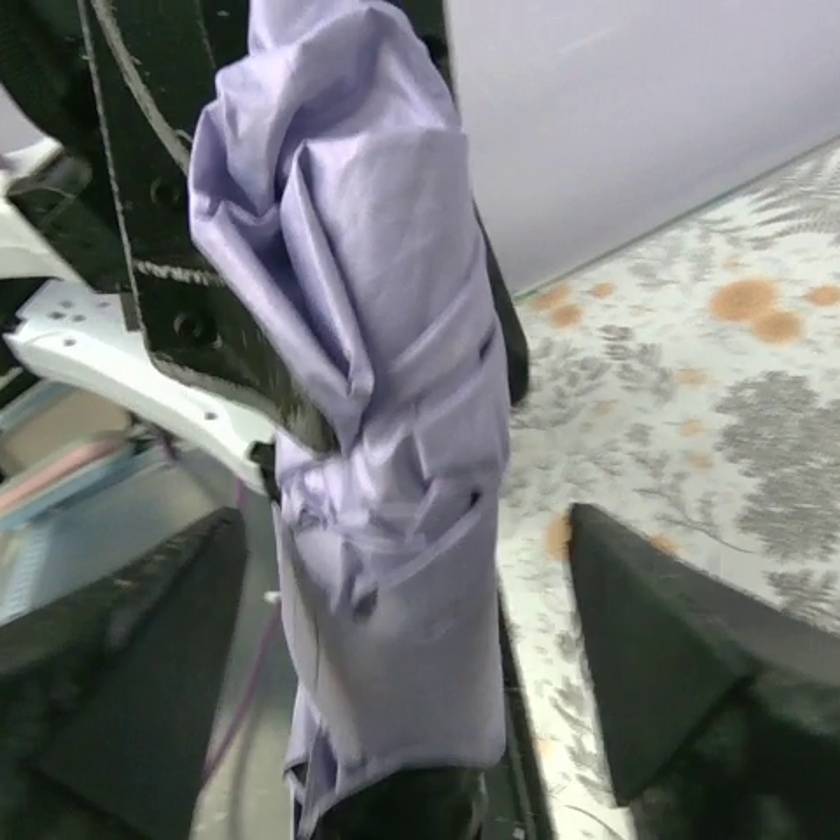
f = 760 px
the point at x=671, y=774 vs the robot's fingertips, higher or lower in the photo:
lower
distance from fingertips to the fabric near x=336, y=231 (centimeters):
6
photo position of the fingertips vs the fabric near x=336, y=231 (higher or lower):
lower
